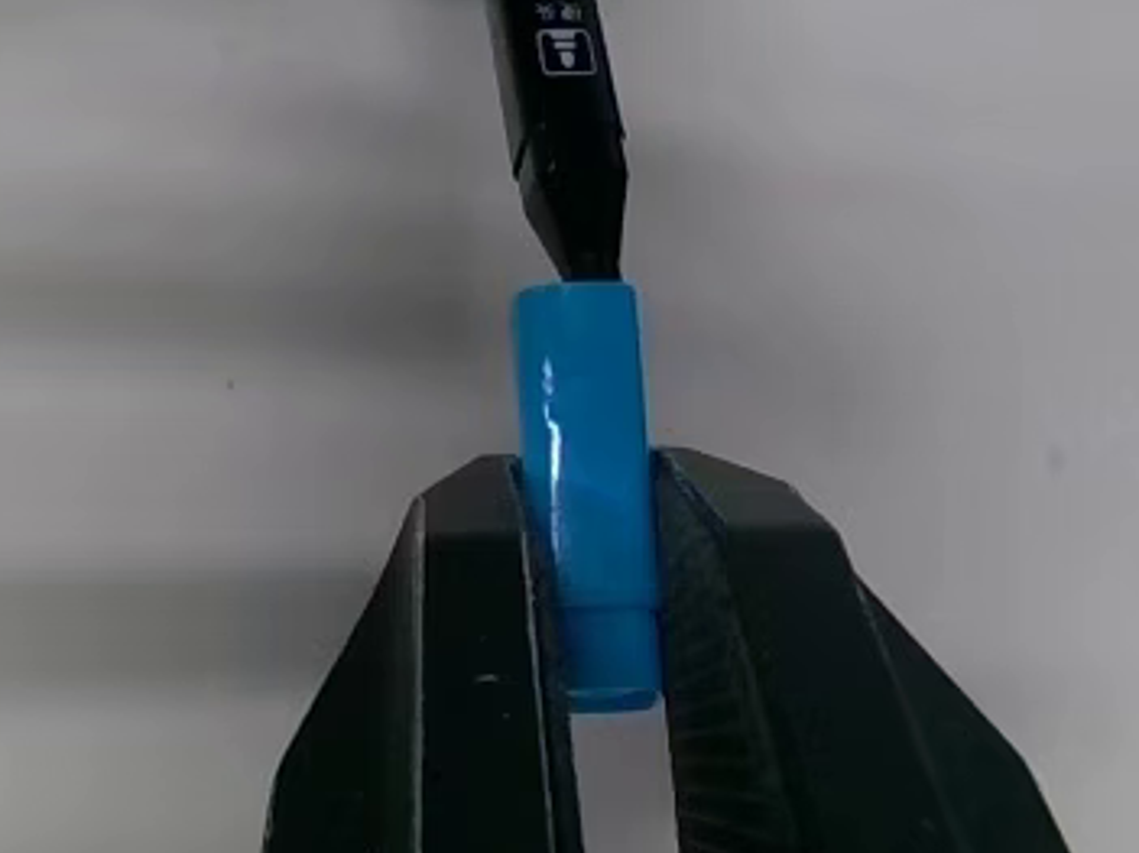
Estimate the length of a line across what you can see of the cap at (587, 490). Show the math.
True span: about 3.4 cm
Endpoints: (576, 282), (600, 713)
Span in the image = sqrt((600 - 576)^2 + (713 - 282)^2) = 432 px
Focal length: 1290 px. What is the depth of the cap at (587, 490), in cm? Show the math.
Distance from the camera = focal length * true span / span in the image = 1290 * 3.4 / 432 = 10.2 cm
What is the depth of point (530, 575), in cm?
7.7
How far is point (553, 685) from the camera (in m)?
0.069
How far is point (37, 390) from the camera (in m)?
0.160
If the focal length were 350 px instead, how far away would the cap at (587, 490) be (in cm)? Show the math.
Distance from the camera = focal length * true span / span in the image = 350 * 3.4 / 432 = 2.8 cm
